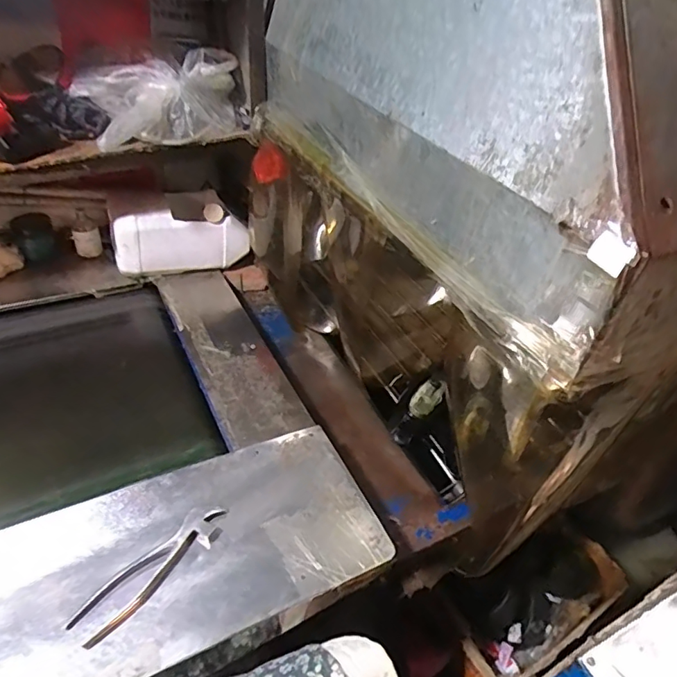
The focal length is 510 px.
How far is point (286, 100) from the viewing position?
33.11 inches

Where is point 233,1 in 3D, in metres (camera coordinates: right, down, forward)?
(-0.199, -0.637, 0.962)

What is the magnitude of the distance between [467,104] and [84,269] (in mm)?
828

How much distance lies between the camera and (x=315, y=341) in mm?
1025

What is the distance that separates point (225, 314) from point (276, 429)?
0.428 metres

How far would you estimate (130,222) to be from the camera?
36.91 inches

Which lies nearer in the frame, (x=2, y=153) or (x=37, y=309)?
(x=2, y=153)

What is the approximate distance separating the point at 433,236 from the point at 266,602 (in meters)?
0.455

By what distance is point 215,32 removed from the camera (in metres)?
0.981

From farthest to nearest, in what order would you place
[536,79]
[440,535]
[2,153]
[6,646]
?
[2,153] > [440,535] > [6,646] > [536,79]

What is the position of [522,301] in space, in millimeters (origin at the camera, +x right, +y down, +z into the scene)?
(180, -36, 498)

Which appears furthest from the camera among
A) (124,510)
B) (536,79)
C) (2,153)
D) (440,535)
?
(2,153)

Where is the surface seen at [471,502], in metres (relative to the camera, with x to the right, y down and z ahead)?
(0.196, 0.242, 0.751)

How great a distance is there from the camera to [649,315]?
455mm

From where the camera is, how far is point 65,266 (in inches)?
41.30

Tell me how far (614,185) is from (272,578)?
526 mm

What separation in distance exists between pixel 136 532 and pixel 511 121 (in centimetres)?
60.5

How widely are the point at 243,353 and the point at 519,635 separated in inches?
29.95

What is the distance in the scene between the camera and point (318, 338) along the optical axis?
1030mm

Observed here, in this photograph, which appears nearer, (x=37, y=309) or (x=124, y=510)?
(x=124, y=510)

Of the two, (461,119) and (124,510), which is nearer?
(461,119)

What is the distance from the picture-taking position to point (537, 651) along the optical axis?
97.5 cm

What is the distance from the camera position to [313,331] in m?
1.040
